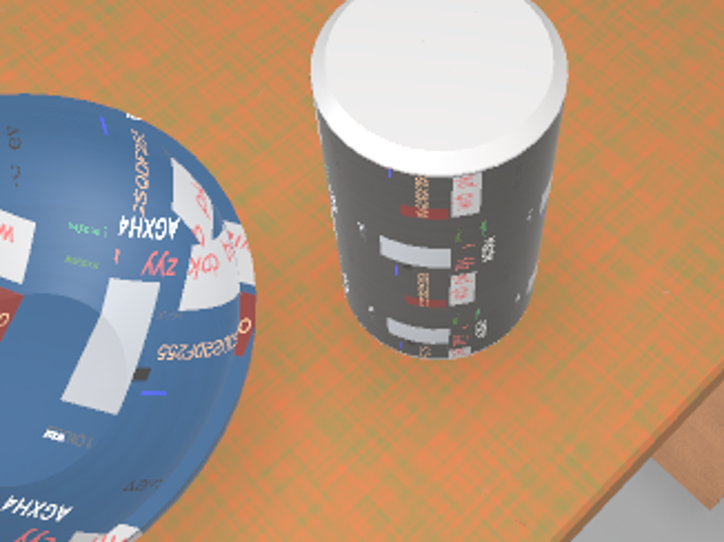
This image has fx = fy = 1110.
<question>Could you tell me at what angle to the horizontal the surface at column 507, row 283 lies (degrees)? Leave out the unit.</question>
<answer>90</answer>
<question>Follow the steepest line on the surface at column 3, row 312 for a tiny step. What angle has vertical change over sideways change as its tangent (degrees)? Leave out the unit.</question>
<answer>1</answer>
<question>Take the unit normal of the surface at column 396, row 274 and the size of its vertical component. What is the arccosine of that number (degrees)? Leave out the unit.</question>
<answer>90</answer>
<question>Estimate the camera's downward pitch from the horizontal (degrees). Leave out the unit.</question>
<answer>62</answer>
